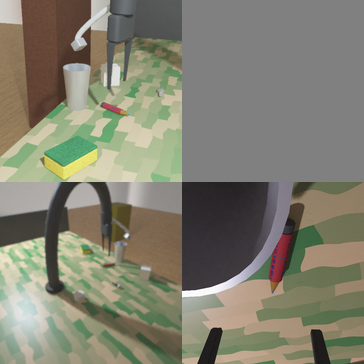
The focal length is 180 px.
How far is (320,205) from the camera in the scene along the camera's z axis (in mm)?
151

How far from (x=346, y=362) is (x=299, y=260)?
0.923ft

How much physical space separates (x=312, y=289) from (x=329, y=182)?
0.12 m

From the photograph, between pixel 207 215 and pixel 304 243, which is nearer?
pixel 207 215

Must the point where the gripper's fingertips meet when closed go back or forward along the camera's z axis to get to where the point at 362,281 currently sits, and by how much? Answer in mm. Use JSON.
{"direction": "forward", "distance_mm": 78}

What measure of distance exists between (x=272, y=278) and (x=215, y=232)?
11.2 centimetres

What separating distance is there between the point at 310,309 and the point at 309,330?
0.180 feet

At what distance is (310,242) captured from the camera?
175 millimetres

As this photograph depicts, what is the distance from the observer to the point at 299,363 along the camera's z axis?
359 millimetres

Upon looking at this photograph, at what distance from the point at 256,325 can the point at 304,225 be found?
0.575 feet

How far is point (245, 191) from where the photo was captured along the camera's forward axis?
0.11m

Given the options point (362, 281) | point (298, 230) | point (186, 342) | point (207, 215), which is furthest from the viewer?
point (186, 342)

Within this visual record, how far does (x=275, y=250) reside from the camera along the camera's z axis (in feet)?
0.55

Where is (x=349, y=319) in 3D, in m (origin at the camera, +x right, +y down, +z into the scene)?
(0.112, 0.067, 0.257)

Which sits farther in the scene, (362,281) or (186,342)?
(186,342)

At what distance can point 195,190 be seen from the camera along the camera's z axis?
10.5 centimetres

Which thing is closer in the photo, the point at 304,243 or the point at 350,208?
the point at 350,208

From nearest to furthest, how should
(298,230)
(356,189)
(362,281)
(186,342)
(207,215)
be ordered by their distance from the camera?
(207,215)
(356,189)
(298,230)
(362,281)
(186,342)

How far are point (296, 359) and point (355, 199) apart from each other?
307mm

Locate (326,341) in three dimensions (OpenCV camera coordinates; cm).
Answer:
(9.2, 11.8, 30.1)

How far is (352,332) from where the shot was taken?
281mm

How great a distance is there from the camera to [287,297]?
228 millimetres

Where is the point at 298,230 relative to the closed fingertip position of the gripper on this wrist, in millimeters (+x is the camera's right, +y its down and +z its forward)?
(30, -83, 36)

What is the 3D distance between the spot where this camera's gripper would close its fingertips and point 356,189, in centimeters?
13.2

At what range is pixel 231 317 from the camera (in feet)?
0.85

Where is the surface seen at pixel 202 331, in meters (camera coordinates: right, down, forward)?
(-0.114, 0.096, 0.285)

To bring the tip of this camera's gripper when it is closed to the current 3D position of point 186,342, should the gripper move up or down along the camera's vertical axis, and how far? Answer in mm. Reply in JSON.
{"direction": "down", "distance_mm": 79}
